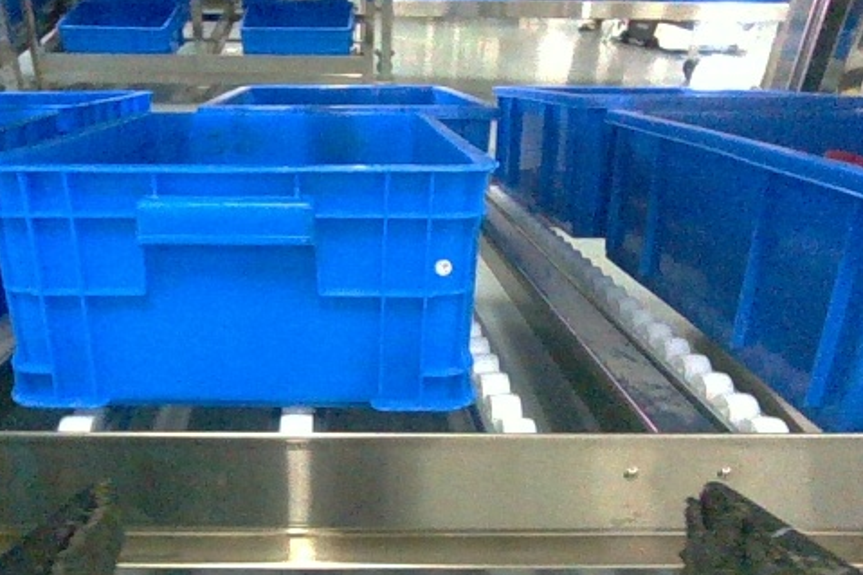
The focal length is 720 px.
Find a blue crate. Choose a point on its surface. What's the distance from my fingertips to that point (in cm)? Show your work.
Where the fingertips would meet: pixel (398, 508), depth: about 10.1 cm
Blue crate: pixel (213, 255), depth: about 44.3 cm
Ahead = object depth - fingertip depth = 44.3 - 10.1 = 34.2 cm
Right of the fingertips: about -8.3 cm
Down from the fingertips: about -7.8 cm
Total distance = sqrt(ahead^2 + right^2 + down^2) = sqrt(34.2^2 + (-8.3)^2 + (-7.8)^2) = 36.0 cm
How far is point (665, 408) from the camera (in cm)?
47.5
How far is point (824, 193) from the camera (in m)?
0.467
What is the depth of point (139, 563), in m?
0.424
